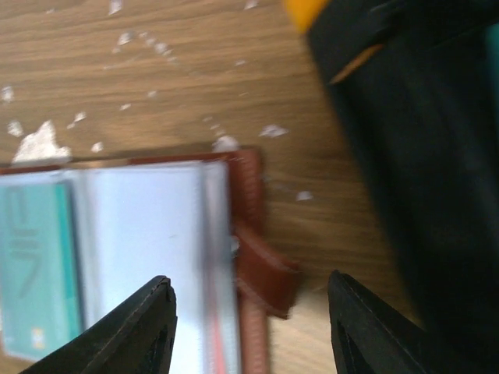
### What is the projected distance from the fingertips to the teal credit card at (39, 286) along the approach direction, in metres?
0.037

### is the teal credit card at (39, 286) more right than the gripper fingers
no

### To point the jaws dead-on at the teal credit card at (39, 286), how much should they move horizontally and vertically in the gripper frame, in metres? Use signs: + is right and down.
[-0.101, 0.034]

